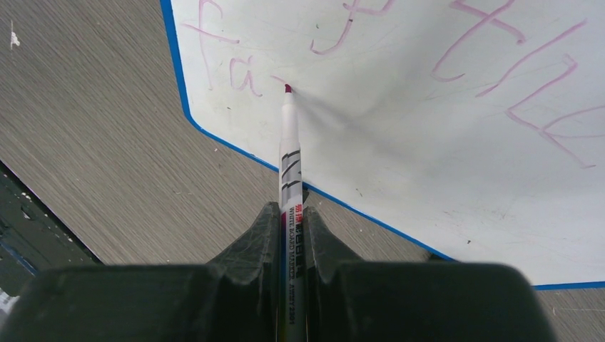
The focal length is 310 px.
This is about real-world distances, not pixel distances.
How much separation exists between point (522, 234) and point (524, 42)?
130mm

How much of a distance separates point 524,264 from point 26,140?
428 millimetres

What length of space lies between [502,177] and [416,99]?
0.204 ft

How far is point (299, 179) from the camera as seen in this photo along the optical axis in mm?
135

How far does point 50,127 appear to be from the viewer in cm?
28.2

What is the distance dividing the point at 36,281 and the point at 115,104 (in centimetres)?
28.3

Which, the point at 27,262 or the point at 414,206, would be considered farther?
the point at 27,262

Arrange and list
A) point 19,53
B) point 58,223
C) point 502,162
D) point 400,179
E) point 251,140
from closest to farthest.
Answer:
point 502,162, point 400,179, point 251,140, point 19,53, point 58,223

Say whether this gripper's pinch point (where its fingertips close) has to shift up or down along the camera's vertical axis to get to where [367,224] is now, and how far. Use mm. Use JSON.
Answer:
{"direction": "down", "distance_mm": 26}

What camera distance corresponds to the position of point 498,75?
109 mm

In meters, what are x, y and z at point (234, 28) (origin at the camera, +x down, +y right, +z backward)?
(-0.068, -0.030, -0.144)

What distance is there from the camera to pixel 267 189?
10.99 inches

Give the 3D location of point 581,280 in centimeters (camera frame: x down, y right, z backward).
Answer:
(6.7, 18.0, -19.4)

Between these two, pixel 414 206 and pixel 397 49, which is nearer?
pixel 397 49

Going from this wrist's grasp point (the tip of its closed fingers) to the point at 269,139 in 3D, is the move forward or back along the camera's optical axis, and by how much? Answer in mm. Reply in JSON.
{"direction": "forward", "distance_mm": 66}

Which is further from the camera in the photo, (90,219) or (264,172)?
(90,219)

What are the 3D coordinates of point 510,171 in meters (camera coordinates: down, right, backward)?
(-0.002, 0.100, -0.145)

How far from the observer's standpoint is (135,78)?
265 mm

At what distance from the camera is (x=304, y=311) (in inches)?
4.04

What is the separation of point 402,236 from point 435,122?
5.52 inches

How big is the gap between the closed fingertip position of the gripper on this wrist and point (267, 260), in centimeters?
6.5

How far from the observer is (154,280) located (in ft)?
0.111

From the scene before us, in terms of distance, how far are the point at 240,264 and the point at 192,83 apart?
0.154 m

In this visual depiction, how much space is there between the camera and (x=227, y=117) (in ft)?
0.703

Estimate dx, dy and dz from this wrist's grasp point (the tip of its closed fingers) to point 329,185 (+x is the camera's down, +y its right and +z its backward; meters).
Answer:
(-0.010, 0.026, -0.087)

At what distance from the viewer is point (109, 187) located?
0.956 feet

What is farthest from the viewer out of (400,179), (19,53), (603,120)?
(19,53)
